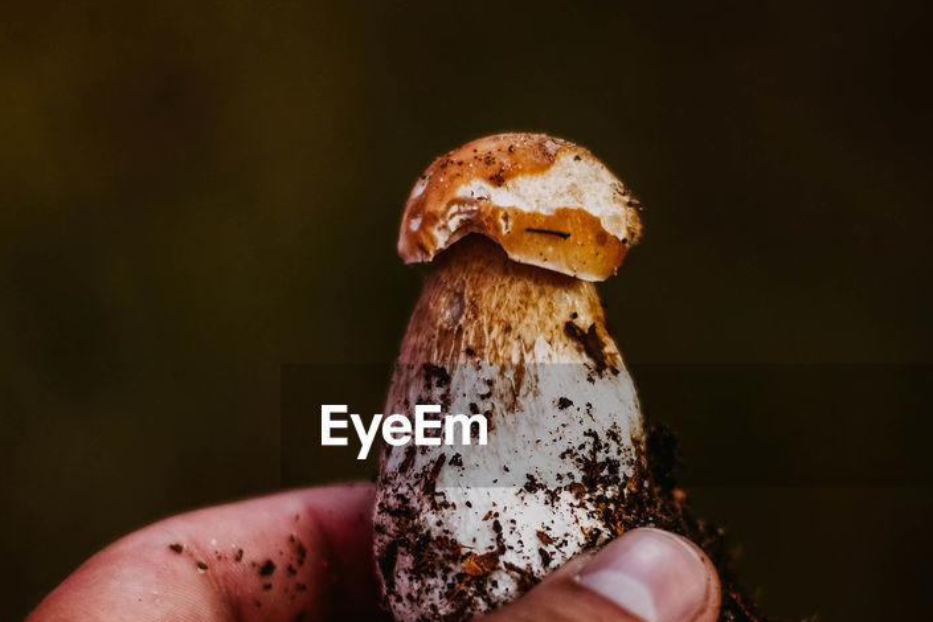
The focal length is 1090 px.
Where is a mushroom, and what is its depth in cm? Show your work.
Position in the image: (511, 377)
Edges: (486, 612), (536, 134)
Size in the image = √((536 - 486)² + (612 - 134)²) = 481 px
True size ≈ 6.8 cm
Depth = focal length × true size / size in the image = 1090 × 6.8 / 481 = 15.4 cm
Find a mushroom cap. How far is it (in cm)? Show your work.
Position in the image: (523, 205)
Edges: (412, 195), (638, 217)
Size in the image = √((638 - 412)² + (217 - 195)²) = 227 px
True size ≈ 3.1 cm
Depth = focal length × true size / size in the image = 1090 × 3.1 / 227 = 14.9 cm
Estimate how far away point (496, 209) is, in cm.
14.5
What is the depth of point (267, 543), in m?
0.19
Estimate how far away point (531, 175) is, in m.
0.15
